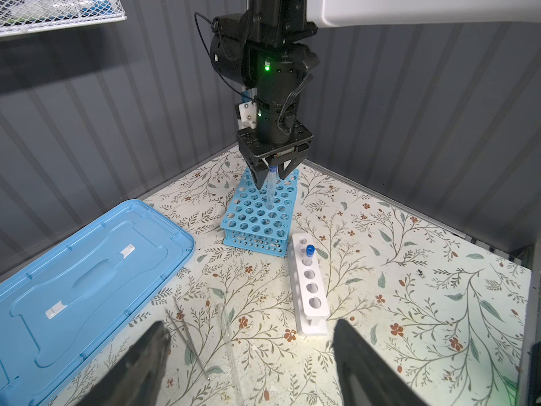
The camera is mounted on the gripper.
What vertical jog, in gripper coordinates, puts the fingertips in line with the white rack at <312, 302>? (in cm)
19.3cm down.

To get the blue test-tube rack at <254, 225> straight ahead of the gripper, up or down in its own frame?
Down.

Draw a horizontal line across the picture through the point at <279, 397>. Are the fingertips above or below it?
Above.

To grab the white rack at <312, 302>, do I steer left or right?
Right.

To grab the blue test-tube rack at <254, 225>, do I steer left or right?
Right.

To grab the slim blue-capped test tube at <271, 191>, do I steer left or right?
Right.

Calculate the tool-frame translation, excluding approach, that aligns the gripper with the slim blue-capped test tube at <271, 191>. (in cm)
4.6cm right, then 8.8cm down.

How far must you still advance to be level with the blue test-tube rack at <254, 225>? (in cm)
30.8cm.

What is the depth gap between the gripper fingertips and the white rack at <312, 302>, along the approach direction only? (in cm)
18.4cm.

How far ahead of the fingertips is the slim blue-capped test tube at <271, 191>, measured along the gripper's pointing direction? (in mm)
332mm.

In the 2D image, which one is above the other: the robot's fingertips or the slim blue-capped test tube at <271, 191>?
The slim blue-capped test tube at <271, 191>.

